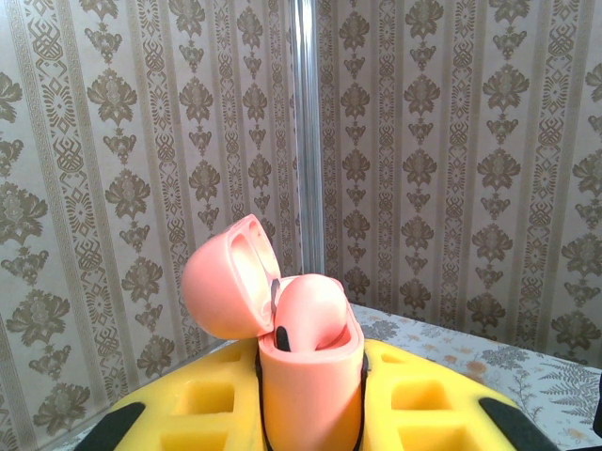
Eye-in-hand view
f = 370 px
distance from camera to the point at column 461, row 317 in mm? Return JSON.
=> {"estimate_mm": 737}
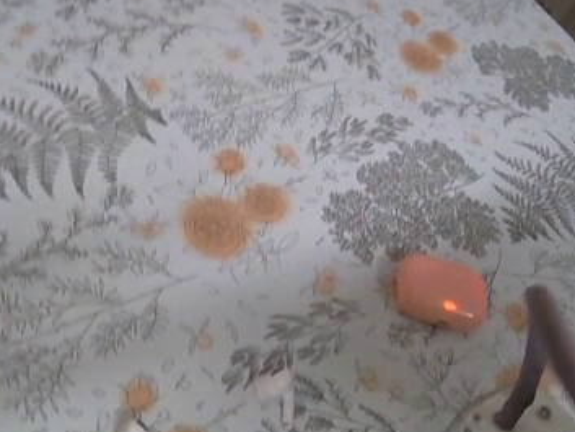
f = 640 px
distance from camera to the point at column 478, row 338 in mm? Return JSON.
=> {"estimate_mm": 421}
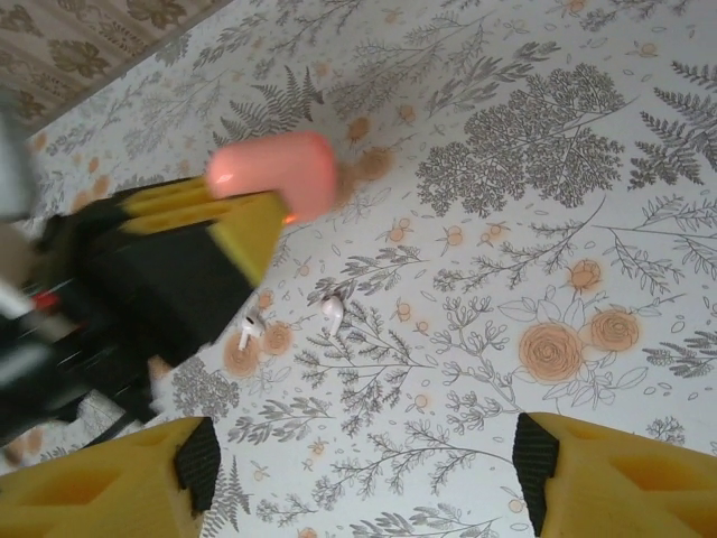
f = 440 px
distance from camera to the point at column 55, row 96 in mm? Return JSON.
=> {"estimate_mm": 627}
